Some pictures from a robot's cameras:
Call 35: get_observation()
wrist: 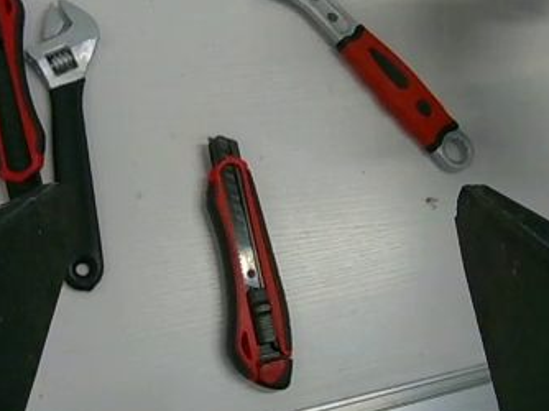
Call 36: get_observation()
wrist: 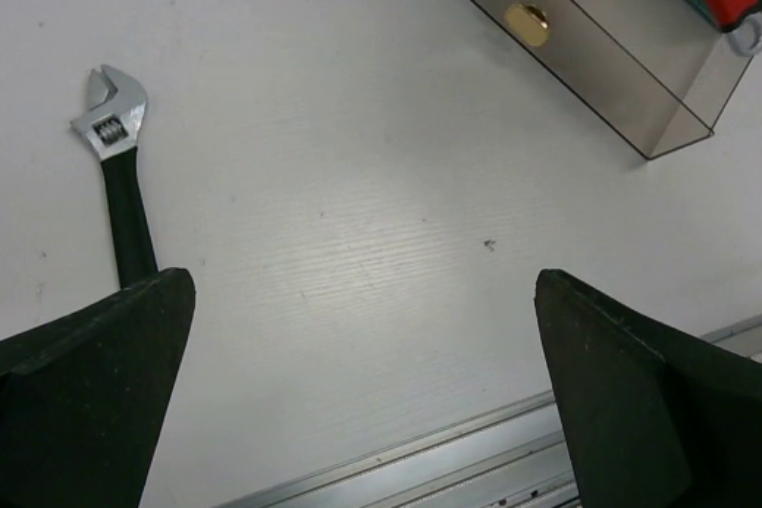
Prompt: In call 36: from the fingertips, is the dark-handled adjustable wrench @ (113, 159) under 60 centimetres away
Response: Yes.

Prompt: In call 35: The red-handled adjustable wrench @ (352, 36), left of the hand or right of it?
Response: Right.

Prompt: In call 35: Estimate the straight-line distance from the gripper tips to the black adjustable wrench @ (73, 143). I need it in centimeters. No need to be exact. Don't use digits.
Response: Twenty-eight centimetres.

